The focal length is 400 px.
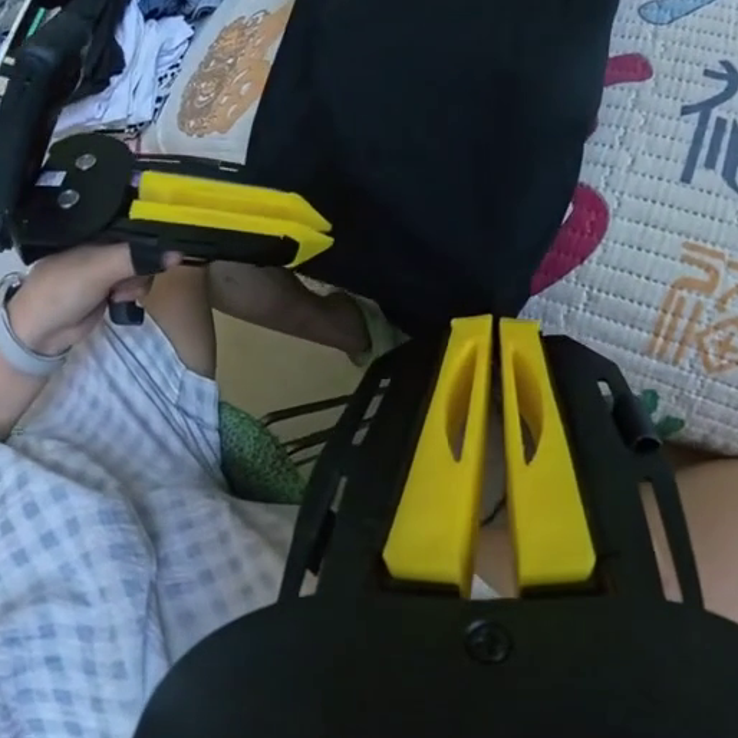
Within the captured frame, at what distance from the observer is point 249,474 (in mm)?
347

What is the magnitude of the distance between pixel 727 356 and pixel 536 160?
0.136 meters

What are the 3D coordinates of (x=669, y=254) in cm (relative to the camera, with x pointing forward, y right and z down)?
(14.5, 13.7, -5.3)

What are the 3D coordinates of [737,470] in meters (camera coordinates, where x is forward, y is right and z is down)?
(0.140, 0.179, 0.058)

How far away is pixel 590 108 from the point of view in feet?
0.507

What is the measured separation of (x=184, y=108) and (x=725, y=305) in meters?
0.568

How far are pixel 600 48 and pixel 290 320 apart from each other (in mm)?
533

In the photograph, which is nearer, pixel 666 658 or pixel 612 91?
pixel 666 658

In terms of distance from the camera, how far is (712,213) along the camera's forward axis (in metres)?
0.128

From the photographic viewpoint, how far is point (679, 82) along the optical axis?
12.9cm

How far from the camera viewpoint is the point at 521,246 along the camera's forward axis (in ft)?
0.604

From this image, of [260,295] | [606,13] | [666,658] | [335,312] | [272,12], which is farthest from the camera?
[335,312]

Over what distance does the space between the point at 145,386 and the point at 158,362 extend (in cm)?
2.9

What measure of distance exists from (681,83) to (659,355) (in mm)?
148

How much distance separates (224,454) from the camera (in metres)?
0.359

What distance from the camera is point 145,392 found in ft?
1.024

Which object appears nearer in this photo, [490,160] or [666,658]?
[666,658]

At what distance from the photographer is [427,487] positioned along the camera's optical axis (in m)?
0.073

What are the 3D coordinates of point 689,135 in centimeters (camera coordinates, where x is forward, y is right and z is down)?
(13.1, 15.0, -11.6)

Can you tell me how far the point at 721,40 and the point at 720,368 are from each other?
18.4 centimetres

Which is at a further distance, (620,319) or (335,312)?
(335,312)

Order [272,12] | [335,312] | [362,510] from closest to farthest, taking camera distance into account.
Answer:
[362,510], [272,12], [335,312]

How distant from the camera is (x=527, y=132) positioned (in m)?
0.166
